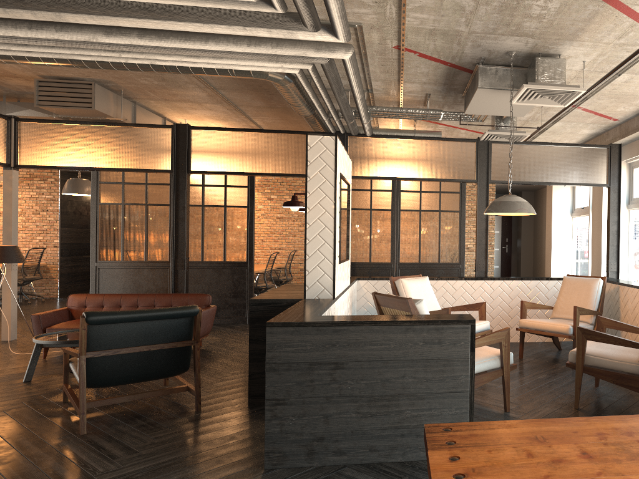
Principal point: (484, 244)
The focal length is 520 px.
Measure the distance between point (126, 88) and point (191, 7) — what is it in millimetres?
3888

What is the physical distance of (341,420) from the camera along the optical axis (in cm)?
296

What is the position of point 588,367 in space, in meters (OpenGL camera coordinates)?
(0.81, -0.95, -4.01)

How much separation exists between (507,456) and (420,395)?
1.91 meters

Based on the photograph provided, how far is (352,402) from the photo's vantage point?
9.74 ft

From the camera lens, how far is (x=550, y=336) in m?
6.09

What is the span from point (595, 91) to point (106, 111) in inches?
230

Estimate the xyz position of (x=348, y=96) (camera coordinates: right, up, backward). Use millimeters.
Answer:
(-1725, 1874, -6579)

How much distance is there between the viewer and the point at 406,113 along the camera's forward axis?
645 cm

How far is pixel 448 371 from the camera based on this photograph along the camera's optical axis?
3059 mm

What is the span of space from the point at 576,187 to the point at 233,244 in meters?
6.81

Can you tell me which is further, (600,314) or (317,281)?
(600,314)

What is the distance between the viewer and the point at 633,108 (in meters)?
6.98

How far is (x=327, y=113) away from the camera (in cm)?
663

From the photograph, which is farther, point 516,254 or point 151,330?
point 516,254

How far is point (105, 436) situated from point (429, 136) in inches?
196

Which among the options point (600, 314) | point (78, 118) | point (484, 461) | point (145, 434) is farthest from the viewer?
point (78, 118)

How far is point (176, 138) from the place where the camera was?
6672 mm

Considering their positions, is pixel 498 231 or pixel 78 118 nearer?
pixel 78 118

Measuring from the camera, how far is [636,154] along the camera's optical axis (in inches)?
315

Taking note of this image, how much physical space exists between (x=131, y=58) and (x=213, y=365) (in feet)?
9.58

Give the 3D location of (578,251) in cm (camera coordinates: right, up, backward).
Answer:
(200, -13, -1097)

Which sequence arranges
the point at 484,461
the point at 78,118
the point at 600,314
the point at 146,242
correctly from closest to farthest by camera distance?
the point at 484,461, the point at 600,314, the point at 78,118, the point at 146,242
